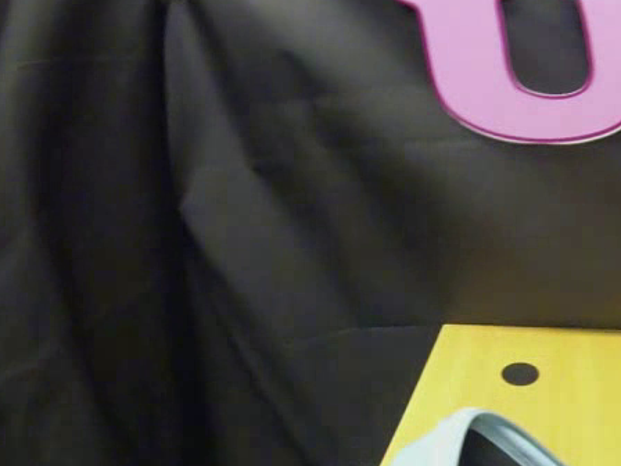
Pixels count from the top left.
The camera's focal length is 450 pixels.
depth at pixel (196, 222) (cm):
72.7
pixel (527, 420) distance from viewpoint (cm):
43.0
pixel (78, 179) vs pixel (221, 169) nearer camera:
pixel (78, 179)
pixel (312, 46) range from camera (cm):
61.4
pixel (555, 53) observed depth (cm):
47.7
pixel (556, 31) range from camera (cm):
46.4
